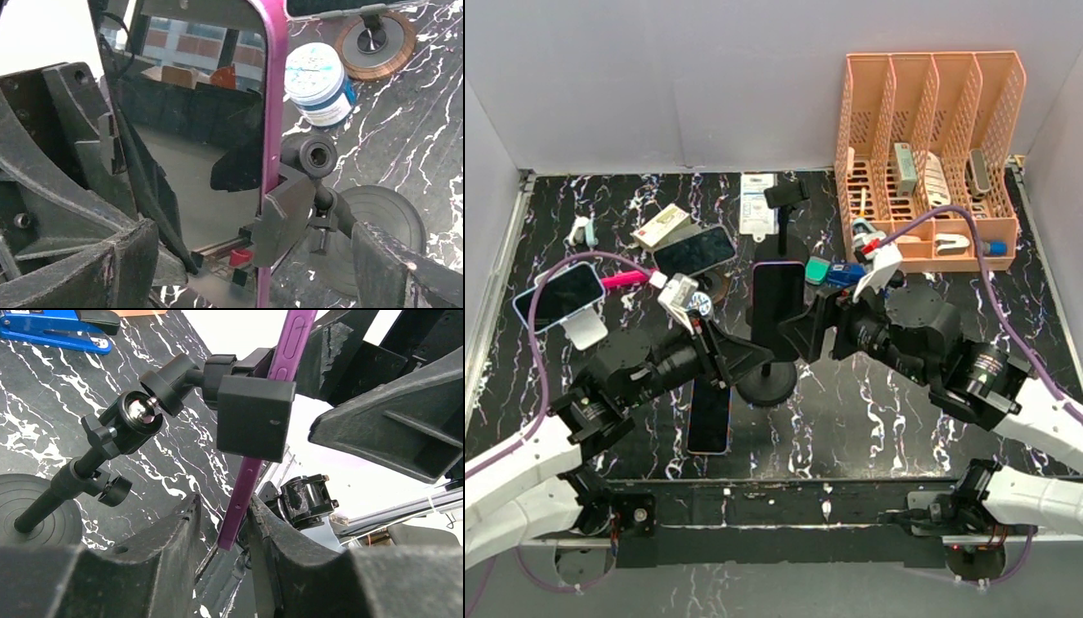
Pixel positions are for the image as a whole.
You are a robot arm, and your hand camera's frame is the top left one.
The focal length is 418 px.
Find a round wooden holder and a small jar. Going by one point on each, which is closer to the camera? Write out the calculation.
Round wooden holder: pixel (373, 42), depth ~ 47.1 cm
Small jar: pixel (321, 80), depth ~ 41.1 cm
Comparison: 41.1 < 47.1
Answer: small jar
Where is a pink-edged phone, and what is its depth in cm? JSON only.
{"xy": [189, 128], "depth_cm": 14.0}
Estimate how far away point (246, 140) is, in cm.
13.2
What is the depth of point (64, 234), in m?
0.187
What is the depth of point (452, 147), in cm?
40.6
